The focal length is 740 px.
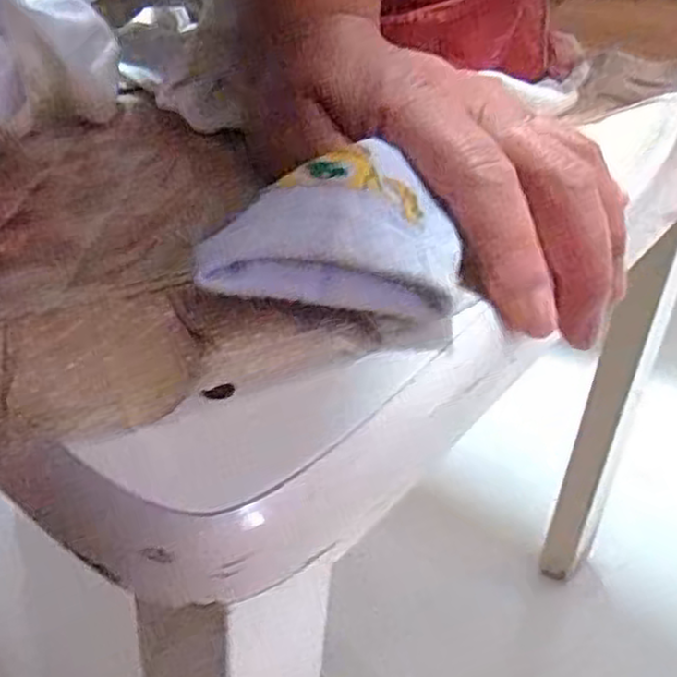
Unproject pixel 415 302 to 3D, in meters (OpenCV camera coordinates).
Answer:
(0.019, -0.009, 0.187)

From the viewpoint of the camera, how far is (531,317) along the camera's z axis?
21.0cm

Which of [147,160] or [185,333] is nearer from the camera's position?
[185,333]

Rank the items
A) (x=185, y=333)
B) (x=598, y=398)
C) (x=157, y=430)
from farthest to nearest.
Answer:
1. (x=598, y=398)
2. (x=185, y=333)
3. (x=157, y=430)

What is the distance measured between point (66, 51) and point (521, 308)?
0.689 ft

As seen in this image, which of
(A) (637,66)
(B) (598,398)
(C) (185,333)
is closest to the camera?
(C) (185,333)

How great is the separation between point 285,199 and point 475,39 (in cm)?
16.2

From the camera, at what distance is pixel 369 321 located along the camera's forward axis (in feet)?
0.623

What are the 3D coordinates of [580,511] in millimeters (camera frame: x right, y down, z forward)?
(181, 130, 582)

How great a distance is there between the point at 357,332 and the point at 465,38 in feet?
0.587

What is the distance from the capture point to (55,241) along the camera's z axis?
220 millimetres

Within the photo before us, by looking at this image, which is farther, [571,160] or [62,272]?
[571,160]

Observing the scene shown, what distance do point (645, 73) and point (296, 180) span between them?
275 mm

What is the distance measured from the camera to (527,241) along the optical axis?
20.9cm

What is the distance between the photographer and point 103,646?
548mm

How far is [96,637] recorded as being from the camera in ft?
1.805

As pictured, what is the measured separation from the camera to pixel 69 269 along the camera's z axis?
208mm

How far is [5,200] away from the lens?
246mm

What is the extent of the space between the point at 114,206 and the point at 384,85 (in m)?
0.097

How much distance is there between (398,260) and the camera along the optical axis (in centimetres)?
18.8

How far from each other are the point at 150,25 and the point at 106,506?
322 mm

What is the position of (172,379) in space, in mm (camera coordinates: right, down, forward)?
(-39, 9, 171)
